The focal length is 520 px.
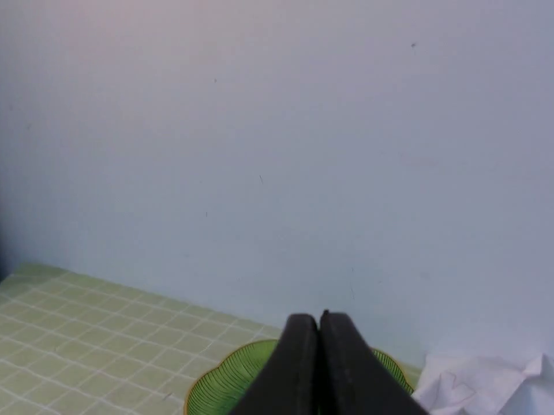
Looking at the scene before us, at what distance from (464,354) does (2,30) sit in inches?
32.47

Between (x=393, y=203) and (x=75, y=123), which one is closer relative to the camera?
(x=393, y=203)

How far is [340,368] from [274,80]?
0.562m

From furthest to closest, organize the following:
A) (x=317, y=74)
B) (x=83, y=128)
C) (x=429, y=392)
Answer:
(x=83, y=128)
(x=317, y=74)
(x=429, y=392)

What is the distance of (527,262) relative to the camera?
0.541 meters

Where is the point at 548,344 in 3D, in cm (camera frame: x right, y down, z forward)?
(29.7, 15.1, 56.0)

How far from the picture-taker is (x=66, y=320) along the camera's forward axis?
0.841 m

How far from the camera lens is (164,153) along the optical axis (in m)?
0.758

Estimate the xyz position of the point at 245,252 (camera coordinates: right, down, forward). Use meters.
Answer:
(-0.045, 0.064, 0.746)

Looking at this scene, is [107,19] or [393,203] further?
[107,19]

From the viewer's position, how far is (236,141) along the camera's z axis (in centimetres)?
68.4

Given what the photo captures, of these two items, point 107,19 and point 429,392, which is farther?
point 107,19

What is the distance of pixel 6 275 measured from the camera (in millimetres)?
1102

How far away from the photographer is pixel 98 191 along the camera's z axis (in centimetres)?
86.2

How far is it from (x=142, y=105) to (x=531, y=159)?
0.508 m

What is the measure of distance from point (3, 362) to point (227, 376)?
13.39 inches

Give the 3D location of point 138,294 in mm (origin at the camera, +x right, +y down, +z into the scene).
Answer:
(-236, 149, 905)

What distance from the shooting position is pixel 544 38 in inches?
18.34

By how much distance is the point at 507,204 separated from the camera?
53.1cm

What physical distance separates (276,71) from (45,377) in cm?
49.9

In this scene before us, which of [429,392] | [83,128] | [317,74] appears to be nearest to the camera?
[429,392]

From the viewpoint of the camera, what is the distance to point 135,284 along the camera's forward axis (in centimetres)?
90.2

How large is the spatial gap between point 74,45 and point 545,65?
625 millimetres
